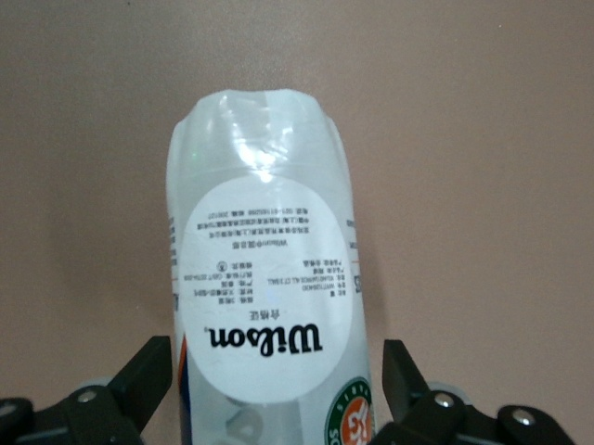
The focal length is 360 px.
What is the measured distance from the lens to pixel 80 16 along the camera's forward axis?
19.3 centimetres

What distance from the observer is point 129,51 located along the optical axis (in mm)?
192

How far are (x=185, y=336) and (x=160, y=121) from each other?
0.123 m

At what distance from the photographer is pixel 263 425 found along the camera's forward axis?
102mm

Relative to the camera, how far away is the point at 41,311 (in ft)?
0.558

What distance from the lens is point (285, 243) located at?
110 mm

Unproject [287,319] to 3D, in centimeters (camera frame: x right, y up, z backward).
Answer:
(-0.4, -2.8, -10.7)

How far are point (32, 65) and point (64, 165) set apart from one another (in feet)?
0.187

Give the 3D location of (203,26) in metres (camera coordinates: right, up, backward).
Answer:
(-0.054, 0.112, -0.199)

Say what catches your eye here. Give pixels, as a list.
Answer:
- clear plastic tennis-ball can (264,306)

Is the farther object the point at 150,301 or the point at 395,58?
the point at 395,58

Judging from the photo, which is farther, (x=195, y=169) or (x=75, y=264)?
(x=75, y=264)

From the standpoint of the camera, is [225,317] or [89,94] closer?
[225,317]

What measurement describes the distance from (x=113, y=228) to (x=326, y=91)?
0.134 m

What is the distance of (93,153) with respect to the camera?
0.183 meters

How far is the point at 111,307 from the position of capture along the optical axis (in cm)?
17.4

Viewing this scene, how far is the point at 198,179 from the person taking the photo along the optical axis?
118mm

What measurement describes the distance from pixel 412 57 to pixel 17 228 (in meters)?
0.230
